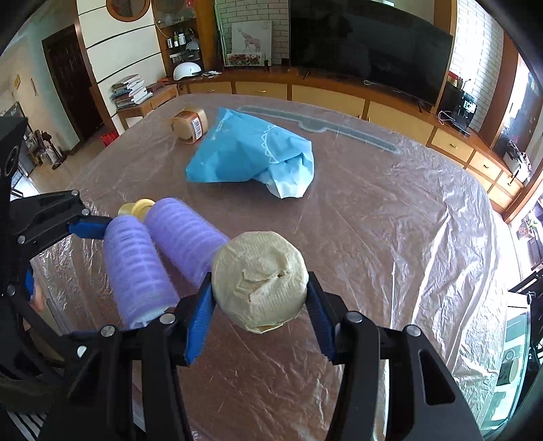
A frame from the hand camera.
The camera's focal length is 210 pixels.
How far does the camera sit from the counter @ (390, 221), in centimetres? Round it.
18 cm
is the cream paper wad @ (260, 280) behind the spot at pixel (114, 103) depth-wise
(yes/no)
no
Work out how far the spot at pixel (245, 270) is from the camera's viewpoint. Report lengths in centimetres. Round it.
10 cm
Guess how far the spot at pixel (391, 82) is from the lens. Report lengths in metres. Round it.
1.07 m
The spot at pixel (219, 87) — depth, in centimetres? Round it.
142 cm
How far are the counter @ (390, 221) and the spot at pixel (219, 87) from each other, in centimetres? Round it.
178 cm
